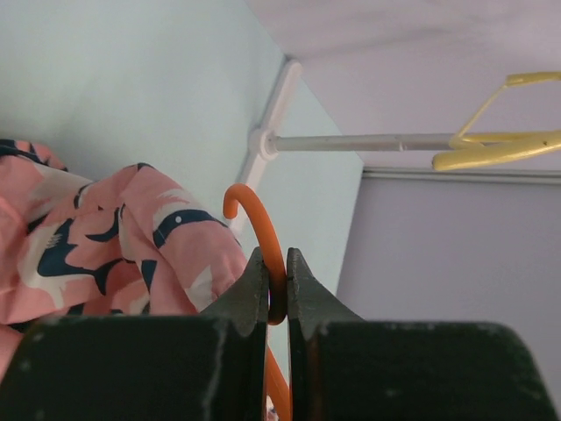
Operator: Could you work out the distance between point 477,245 and the grey metal post at 359,140 in cm? Digits only.
Robot: 57.2
Operator: How far away from the viewer does the grey metal post at 359,140 sit in cm? Digits only.
Robot: 50.1
Operator: Guess how far point 6,252 is from the lens. (in cm) Digits only.
Robot: 28.8
